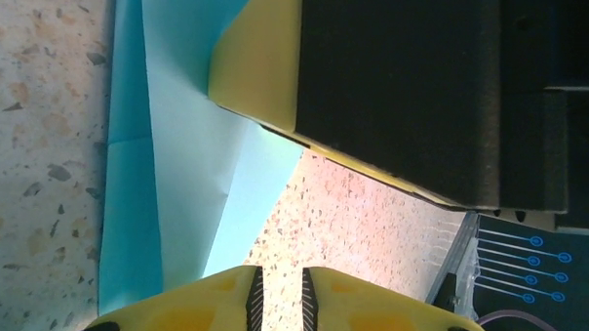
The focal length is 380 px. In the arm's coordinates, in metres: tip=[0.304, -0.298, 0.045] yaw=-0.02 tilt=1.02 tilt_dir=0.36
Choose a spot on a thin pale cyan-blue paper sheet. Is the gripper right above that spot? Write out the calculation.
Thin pale cyan-blue paper sheet: at (246, 169)
Going straight down, the gripper lands at: (185, 249)
Error right in the picture ≈ 0.028 m
Error up in the picture ≈ 0.020 m
Picture right, in the arm's axes = (cos(yaw), sin(yaw)) = (cos(-0.02), sin(-0.02)) = (1.000, -0.020)
Picture up, in the arm's axes = (-sin(yaw), cos(yaw)) = (0.020, 1.000)
Move = error right * picture right + error up * picture up = 0.028 * (1.000, -0.020) + 0.020 * (0.020, 1.000) = (0.028, 0.019) m
Goal = tip + move = (0.304, -0.298) + (0.028, 0.019) = (0.332, -0.279) m
Length of the move = sqrt(0.028^2 + 0.019^2) = 0.034 m
Lined up (within 0.02 m)? 0.034 >= 0.02, so no
